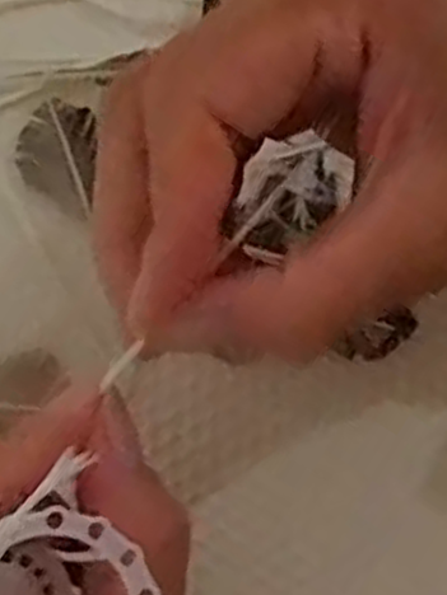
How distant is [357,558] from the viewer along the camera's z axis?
0.25 m

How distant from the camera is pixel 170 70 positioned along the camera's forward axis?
17.4cm

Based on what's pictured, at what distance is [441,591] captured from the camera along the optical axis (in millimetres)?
249

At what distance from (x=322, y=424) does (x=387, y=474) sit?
21 millimetres

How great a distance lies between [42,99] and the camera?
26.1cm

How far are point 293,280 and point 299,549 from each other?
0.10 meters

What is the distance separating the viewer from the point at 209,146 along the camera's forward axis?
174mm

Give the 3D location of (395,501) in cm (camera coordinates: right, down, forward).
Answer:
(4.5, 5.3, 25.1)

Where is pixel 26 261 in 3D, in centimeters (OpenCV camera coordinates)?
(-5.4, -1.0, 25.7)

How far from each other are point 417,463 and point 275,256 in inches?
3.88

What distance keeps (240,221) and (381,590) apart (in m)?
0.12

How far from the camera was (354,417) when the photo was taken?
0.25 m

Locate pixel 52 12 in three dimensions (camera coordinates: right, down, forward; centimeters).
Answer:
(-5.0, -8.3, 27.2)

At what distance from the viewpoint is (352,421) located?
25.2cm

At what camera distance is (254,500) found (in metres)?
0.25

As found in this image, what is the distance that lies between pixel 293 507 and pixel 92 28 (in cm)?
14.5

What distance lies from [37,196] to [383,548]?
132 mm

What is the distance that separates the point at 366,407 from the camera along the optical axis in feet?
0.83
